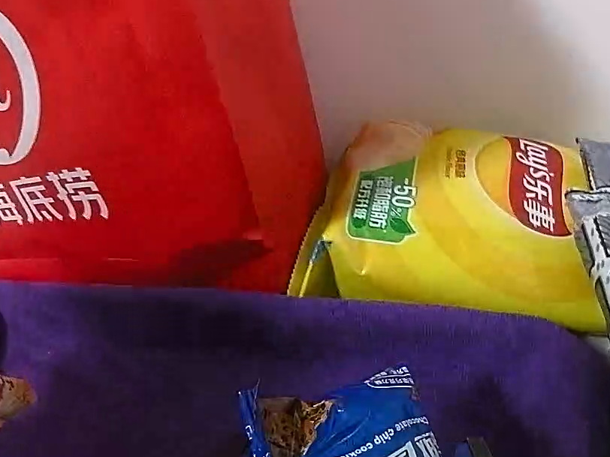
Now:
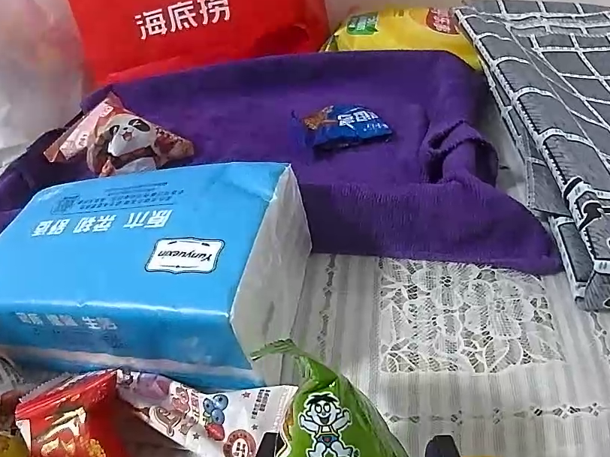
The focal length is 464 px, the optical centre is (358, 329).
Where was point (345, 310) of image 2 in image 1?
out of view
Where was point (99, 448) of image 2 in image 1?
out of view
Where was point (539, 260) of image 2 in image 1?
out of view
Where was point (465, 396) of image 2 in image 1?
out of view
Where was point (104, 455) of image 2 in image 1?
out of view
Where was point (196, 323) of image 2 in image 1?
out of view
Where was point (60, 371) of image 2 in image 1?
out of view
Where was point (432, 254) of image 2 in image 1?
out of view
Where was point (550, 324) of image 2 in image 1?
out of view
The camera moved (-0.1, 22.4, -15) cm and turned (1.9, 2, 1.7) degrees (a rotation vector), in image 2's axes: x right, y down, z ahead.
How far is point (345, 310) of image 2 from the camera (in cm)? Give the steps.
In image 1: out of view, so can't triangulate
Depth by eye ≈ 20.5 cm
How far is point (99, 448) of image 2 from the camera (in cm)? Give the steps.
In image 1: out of view, so can't triangulate
Depth by eye ≈ 14.0 cm
